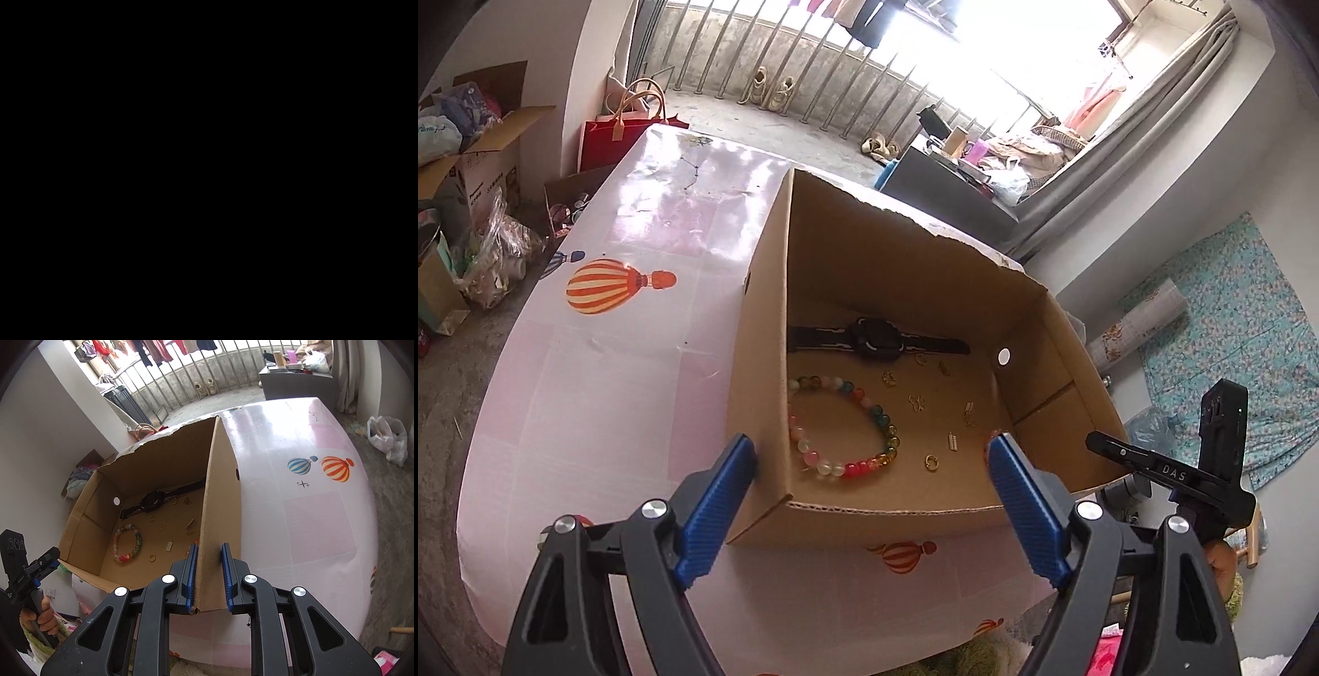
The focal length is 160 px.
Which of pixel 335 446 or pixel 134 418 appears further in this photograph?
pixel 134 418

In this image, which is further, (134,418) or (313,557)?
(134,418)

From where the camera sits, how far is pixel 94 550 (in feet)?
0.935

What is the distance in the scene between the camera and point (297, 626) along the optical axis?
50 millimetres

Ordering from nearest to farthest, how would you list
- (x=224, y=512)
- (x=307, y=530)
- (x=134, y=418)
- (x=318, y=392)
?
1. (x=224, y=512)
2. (x=307, y=530)
3. (x=318, y=392)
4. (x=134, y=418)

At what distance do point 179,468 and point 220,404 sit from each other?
1.680 m

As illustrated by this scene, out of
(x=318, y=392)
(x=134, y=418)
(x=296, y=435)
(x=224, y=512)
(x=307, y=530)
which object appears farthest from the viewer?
(x=134, y=418)

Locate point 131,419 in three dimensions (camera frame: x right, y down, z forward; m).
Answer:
(-0.760, -0.846, 1.184)

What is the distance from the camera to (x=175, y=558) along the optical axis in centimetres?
24.0

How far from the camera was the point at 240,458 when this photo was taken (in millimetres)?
300

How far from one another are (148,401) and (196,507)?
2.315 meters

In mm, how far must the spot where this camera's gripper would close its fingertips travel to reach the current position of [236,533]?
62

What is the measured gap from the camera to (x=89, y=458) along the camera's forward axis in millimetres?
1023

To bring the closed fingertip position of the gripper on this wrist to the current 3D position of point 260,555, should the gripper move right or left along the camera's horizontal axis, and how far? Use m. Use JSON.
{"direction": "right", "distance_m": 0.062}

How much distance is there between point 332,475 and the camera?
0.209 metres

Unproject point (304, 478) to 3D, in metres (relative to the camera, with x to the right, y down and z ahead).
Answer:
(0.153, -0.051, 0.228)

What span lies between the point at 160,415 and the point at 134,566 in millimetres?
2074

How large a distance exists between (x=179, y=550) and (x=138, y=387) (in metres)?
2.407

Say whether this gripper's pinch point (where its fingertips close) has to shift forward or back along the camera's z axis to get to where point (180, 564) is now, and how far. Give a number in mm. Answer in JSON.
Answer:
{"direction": "back", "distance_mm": 33}

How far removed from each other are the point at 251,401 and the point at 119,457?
162.1cm

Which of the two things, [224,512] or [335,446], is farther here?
[335,446]

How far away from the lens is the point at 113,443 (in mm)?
981

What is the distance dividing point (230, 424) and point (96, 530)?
1.425 feet

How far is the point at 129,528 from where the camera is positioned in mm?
318

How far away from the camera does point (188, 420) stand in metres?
1.561

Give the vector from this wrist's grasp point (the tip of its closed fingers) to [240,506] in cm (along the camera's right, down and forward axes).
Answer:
(3.8, -4.1, 9.5)

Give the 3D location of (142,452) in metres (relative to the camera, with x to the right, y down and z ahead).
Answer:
(-0.133, -0.108, 0.270)
